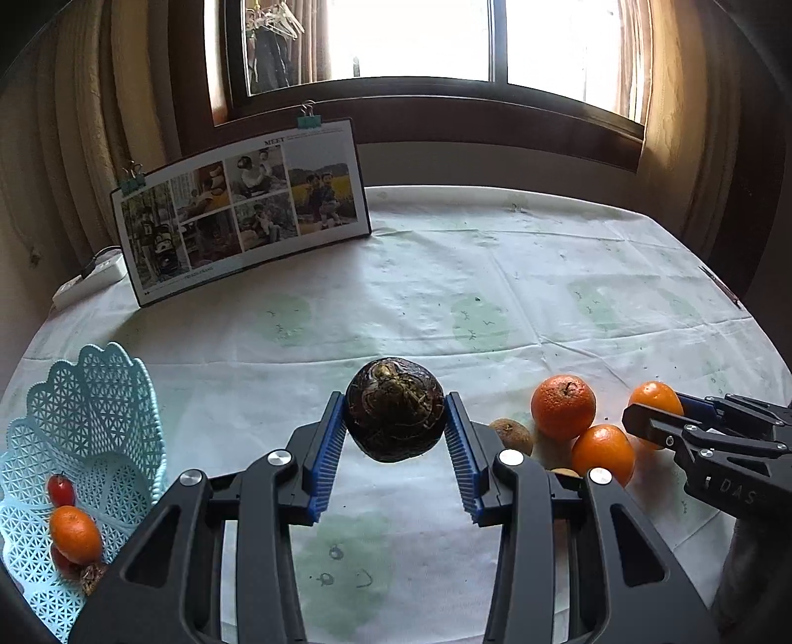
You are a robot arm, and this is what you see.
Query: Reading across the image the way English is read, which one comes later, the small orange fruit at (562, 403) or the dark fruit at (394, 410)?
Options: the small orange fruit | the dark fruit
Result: the small orange fruit
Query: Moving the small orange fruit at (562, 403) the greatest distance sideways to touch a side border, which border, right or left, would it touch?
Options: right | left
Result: left
